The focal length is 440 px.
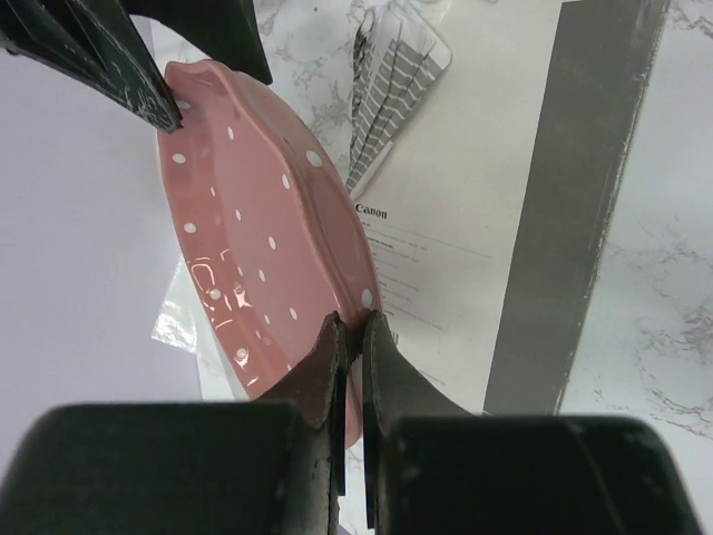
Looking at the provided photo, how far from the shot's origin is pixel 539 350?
0.26 meters

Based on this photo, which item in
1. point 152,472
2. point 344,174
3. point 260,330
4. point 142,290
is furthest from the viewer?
point 142,290

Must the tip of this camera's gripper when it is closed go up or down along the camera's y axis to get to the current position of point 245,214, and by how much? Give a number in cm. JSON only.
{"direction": "up", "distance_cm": 4.8}

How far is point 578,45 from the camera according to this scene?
20.6cm

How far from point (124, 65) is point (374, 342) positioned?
0.556ft

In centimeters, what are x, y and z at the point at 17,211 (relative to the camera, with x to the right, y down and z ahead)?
(-40.4, -6.8, 50.4)

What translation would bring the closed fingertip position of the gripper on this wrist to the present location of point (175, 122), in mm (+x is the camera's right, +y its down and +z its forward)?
(-86, -87, 52)

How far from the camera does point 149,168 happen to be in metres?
0.60

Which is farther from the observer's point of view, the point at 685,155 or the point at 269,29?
the point at 269,29

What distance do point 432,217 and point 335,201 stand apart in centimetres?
14.8

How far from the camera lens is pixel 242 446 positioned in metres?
0.03

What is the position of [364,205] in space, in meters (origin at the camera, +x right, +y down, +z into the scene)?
(0.001, -0.047, 0.327)

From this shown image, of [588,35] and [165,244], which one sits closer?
[588,35]

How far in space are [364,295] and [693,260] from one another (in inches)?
6.35

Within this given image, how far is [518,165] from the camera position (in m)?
0.24

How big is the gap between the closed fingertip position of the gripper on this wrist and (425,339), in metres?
0.18

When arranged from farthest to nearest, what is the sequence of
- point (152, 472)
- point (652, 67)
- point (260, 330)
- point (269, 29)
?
point (269, 29)
point (260, 330)
point (652, 67)
point (152, 472)

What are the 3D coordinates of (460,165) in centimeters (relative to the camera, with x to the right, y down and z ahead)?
(5.9, -6.3, 26.4)

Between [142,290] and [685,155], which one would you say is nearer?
[685,155]

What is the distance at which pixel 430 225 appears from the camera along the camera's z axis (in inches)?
11.40

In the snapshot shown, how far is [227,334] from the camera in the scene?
0.28 meters

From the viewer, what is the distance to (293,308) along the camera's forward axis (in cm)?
21.5

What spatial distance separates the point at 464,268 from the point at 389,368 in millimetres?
193

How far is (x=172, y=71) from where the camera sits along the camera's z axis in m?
0.19

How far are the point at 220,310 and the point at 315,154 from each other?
17.0cm

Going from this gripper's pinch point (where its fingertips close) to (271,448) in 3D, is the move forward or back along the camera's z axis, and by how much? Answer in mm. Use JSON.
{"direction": "back", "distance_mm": 115}

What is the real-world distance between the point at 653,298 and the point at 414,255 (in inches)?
5.62
